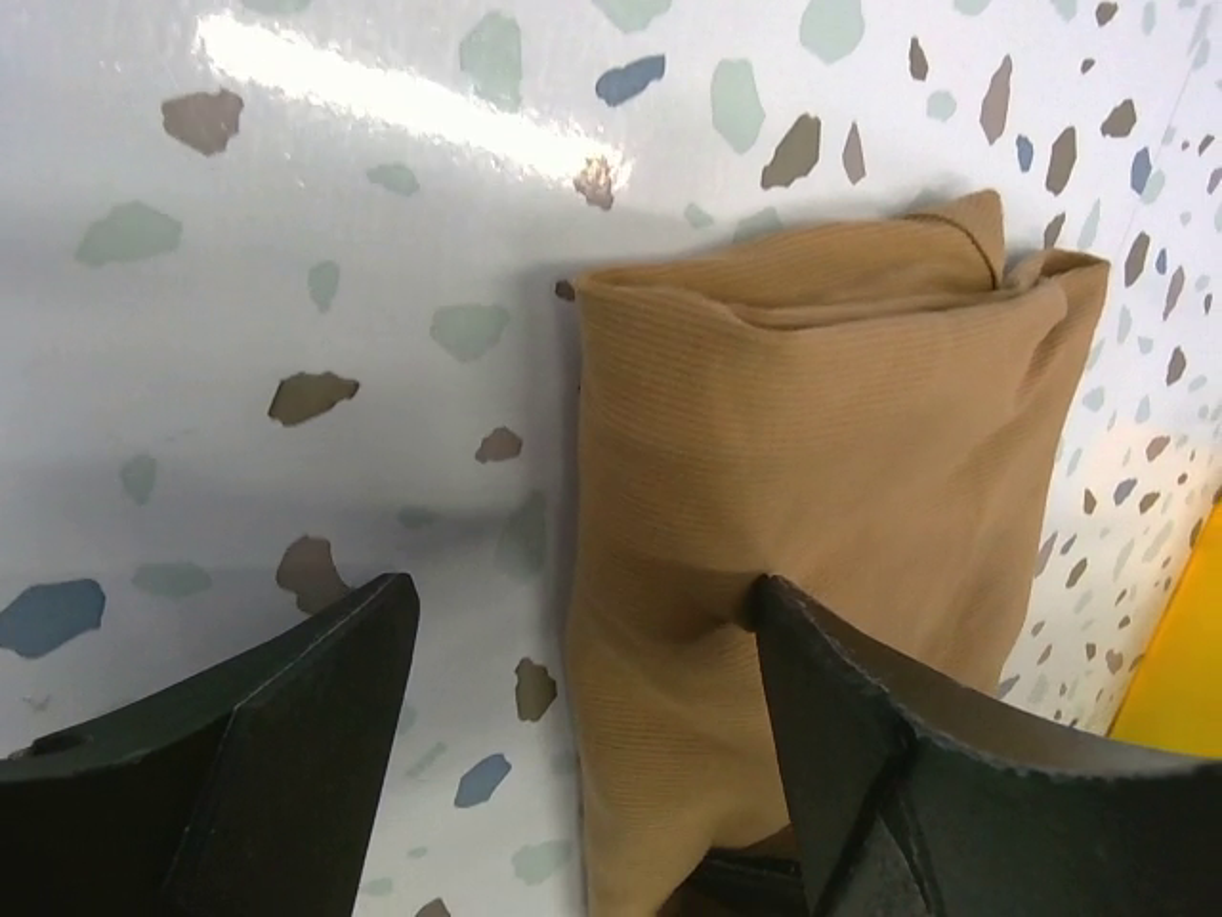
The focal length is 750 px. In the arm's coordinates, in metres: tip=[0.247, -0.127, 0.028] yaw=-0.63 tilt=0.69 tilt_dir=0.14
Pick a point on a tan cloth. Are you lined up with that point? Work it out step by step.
Tan cloth: pixel (825, 405)
Spot straight below the gripper: (535, 543)
Gap right in the image ≈ 0.044 m
Gap up in the image ≈ 0.036 m
Image right, in the arm's axes = (cos(yaw), sin(yaw)) = (cos(-0.63), sin(-0.63)) = (0.808, -0.589)
Image up, in the arm's axes = (-sin(yaw), cos(yaw)) = (0.589, 0.808)
Move = gap right × image right + gap up × image up = 0.044 × (0.808, -0.589) + 0.036 × (0.589, 0.808) = (0.057, 0.003) m
Target = tip + move = (0.247, -0.127) + (0.057, 0.003) = (0.304, -0.124) m
Distance to move = √(0.057² + 0.003²) = 0.057 m
Lined up (within 0.02 m)? 0.057 ≥ 0.02, so no
